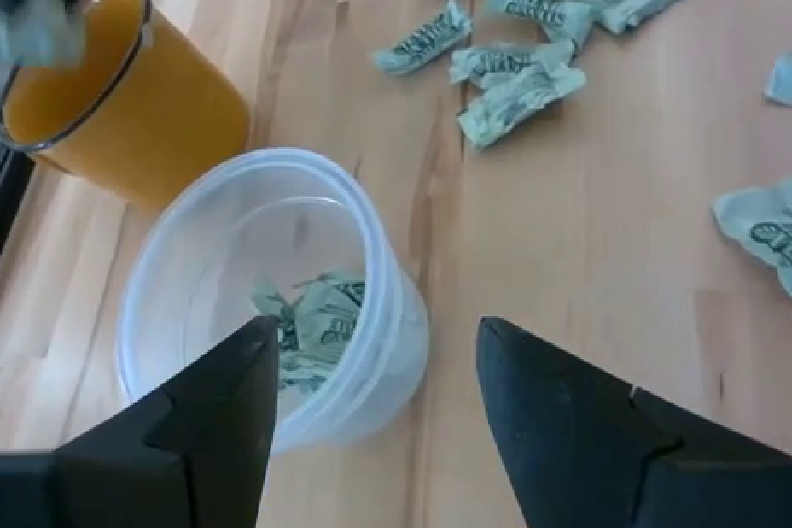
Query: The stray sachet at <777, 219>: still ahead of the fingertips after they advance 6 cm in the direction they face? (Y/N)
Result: Y.
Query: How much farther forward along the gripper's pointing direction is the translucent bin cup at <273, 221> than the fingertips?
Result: ~4.5 in.
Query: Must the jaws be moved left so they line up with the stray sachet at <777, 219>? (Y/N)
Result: N.
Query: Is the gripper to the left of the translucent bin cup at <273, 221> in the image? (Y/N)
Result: N.
